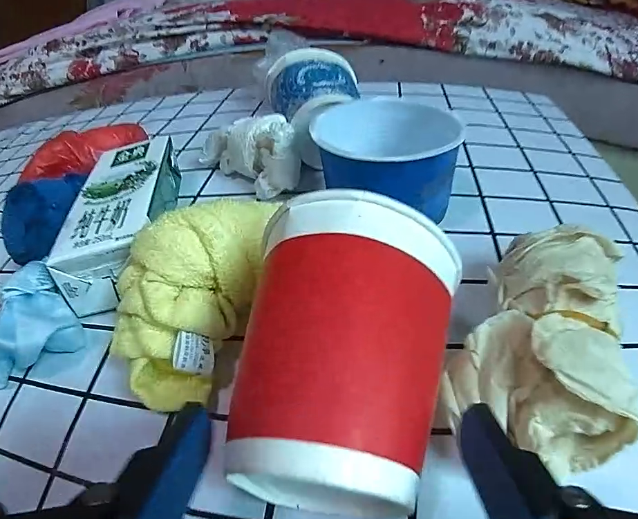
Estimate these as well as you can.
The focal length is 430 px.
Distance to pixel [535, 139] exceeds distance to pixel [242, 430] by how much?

21.2 centimeters

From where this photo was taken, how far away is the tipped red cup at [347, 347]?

10.0 centimeters

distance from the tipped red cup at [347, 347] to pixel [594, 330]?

8.7 centimeters

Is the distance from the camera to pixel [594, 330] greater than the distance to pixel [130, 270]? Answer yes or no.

no

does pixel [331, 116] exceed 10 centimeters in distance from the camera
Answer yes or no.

yes

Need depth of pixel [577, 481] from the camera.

10.9 centimeters

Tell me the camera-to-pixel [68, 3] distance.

163.1 centimeters

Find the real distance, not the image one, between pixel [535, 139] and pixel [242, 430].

32.0 centimeters

